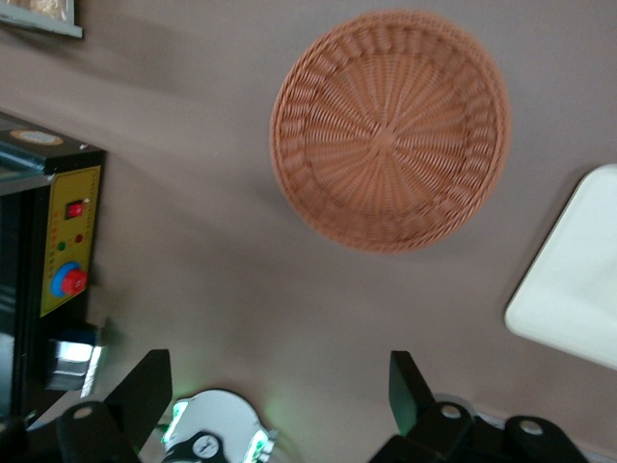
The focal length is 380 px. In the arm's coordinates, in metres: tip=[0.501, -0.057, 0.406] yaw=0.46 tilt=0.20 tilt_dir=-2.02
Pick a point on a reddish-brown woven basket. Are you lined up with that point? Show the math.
Reddish-brown woven basket: at (390, 125)
Spot straight below the gripper: (343, 195)
Offset right in the image: about 0.062 m
Offset up in the image: about 0.095 m
Image right, in the arm's axes = (cos(yaw), sin(yaw)) = (cos(0.46), sin(0.46)) = (0.896, 0.444)
Image up, in the arm's axes = (-sin(yaw), cos(yaw)) = (-0.444, 0.896)
Move = offset right * image right + offset up * image up = 0.062 * (0.896, 0.444) + 0.095 * (-0.444, 0.896) = (0.013, 0.113) m
Target = tip + move = (0.501, -0.057) + (0.013, 0.113) = (0.514, 0.056) m
Length of the move = sqrt(0.013^2 + 0.113^2) = 0.114 m
Lined up (within 0.02 m)? 0.114 >= 0.02, so no
